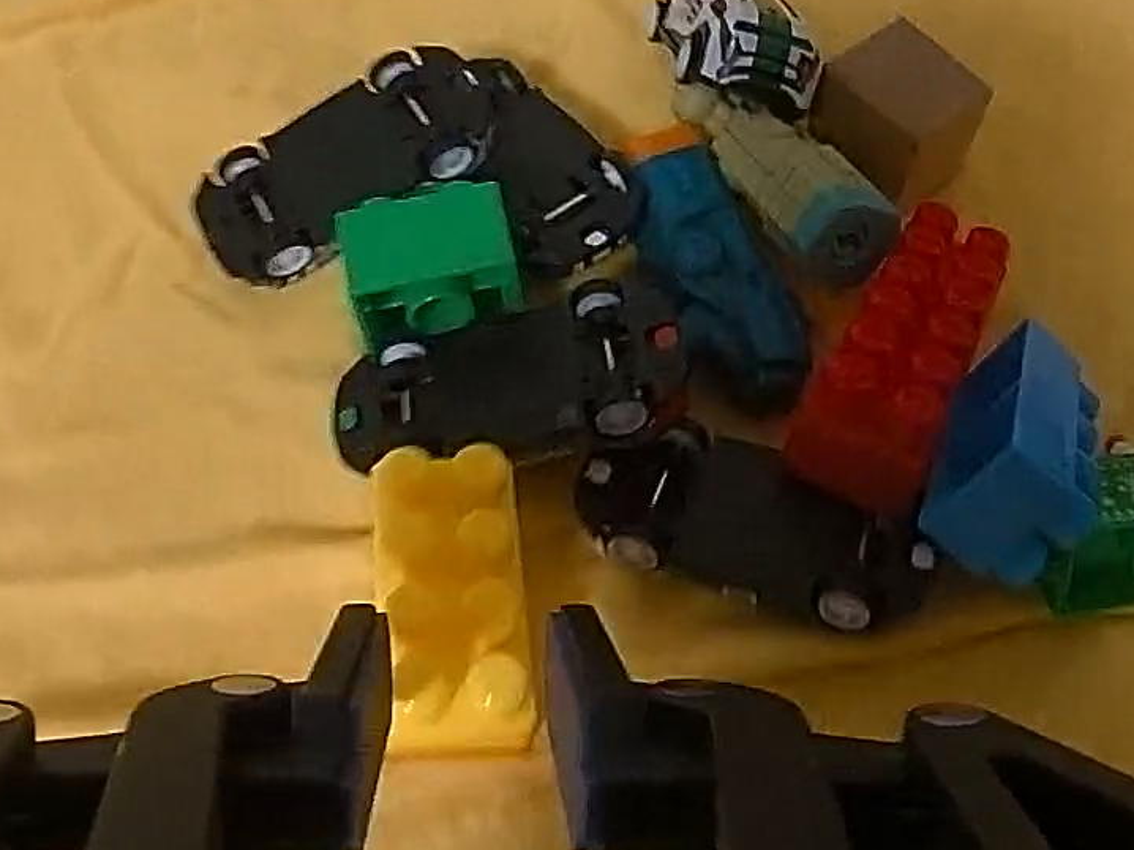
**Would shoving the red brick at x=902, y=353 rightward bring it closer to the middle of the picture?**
no

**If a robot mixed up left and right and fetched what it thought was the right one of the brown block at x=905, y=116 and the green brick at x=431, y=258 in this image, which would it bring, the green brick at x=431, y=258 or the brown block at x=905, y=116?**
the green brick

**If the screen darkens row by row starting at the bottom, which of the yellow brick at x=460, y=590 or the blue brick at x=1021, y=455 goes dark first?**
the yellow brick

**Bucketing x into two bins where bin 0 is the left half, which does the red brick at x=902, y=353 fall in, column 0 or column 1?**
column 1

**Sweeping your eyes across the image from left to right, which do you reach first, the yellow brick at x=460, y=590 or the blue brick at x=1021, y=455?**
the yellow brick

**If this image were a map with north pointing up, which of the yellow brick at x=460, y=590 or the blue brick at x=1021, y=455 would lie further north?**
the blue brick

